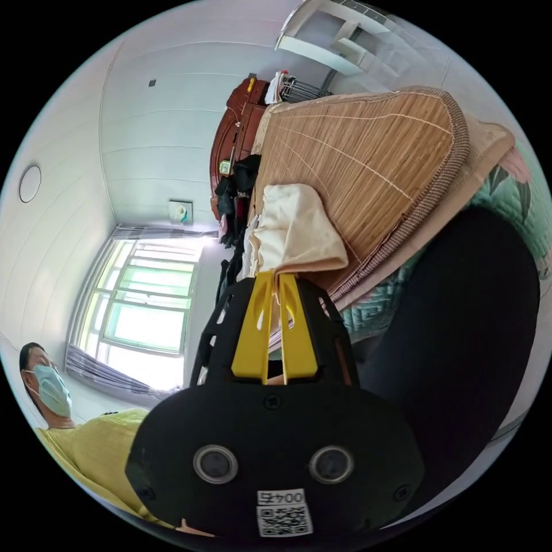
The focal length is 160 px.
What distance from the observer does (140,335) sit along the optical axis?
1.82m

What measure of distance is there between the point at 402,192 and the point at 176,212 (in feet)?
11.10

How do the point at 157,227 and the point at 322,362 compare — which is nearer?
the point at 322,362

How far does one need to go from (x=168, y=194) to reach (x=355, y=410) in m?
3.33

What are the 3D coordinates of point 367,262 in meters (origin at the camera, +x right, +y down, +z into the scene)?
(0.088, -0.016, 0.142)

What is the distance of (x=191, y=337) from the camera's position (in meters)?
2.04

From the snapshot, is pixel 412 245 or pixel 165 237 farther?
pixel 165 237

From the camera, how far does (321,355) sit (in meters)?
0.06

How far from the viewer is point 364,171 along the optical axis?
13.8 cm

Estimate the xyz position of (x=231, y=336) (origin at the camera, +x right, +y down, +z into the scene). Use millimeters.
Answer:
(-22, 27, 71)

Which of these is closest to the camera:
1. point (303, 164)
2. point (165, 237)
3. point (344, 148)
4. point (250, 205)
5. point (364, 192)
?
point (364, 192)

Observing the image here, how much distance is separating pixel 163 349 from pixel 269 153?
8.877 feet

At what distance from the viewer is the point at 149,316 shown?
2020mm

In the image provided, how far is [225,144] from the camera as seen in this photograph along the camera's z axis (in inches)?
66.22

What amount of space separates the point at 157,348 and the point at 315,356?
2722 millimetres

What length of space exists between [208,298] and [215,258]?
2.594ft

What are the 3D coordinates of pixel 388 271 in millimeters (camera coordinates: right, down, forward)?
(105, -7, 130)

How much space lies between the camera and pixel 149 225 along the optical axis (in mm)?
2624

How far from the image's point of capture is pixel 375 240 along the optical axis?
131 mm

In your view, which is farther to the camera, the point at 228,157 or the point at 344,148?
the point at 228,157

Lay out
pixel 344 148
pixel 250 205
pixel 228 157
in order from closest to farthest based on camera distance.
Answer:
pixel 344 148
pixel 250 205
pixel 228 157

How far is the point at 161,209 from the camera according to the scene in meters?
2.43

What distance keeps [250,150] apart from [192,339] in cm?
270.7
